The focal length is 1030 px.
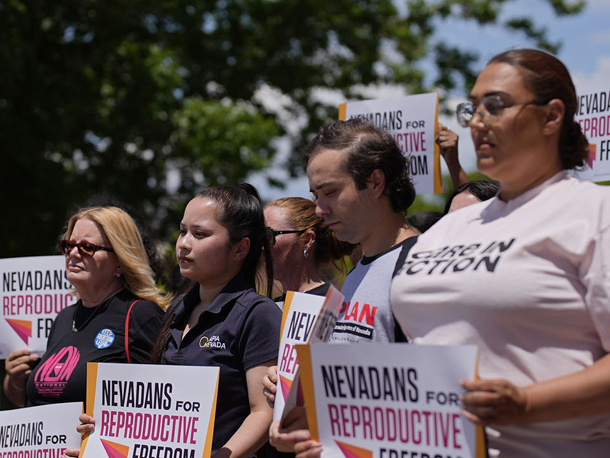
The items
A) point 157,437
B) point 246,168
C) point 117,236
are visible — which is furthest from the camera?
point 246,168

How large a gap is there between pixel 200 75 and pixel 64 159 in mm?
2301

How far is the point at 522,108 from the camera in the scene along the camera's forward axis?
259cm

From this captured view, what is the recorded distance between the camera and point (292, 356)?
3.52 metres

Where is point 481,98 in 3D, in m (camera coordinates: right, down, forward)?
(0.44, -0.33, 2.63)

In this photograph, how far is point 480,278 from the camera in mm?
2497

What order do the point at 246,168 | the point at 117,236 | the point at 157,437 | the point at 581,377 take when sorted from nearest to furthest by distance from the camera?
the point at 581,377
the point at 157,437
the point at 117,236
the point at 246,168

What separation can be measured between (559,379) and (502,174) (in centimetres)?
56

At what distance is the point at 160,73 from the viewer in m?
11.8

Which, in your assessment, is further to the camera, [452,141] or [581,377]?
[452,141]

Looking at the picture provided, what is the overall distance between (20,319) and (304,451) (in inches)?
115

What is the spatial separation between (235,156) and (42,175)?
7.41ft

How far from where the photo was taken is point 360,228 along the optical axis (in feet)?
11.1

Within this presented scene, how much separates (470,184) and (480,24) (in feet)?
38.5

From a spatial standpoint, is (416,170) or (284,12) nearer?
(416,170)

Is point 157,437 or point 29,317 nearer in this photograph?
point 157,437

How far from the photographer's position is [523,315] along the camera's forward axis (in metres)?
2.45

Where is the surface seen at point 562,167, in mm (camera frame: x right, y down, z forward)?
(652, -155, 2691)

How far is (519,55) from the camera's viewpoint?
2607 mm

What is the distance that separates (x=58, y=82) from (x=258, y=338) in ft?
27.1

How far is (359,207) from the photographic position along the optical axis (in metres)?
3.35

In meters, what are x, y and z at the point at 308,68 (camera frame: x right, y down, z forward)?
(0.04, -2.20, 14.16)

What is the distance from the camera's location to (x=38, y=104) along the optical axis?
1108 cm
